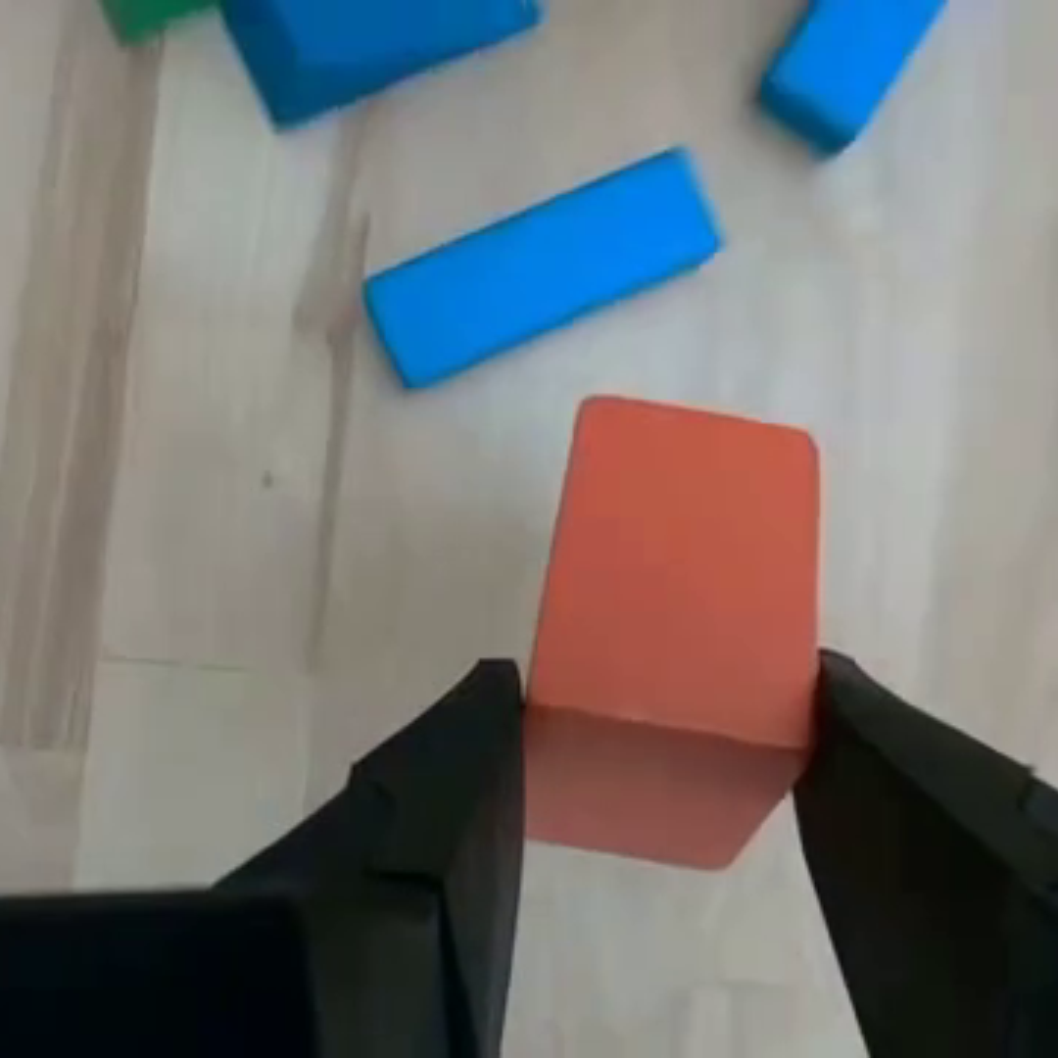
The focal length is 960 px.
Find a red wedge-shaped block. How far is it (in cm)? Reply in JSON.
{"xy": [677, 603], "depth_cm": 9.7}
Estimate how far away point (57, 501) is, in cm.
20.3
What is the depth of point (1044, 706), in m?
0.233
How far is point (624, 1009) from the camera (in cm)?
22.2
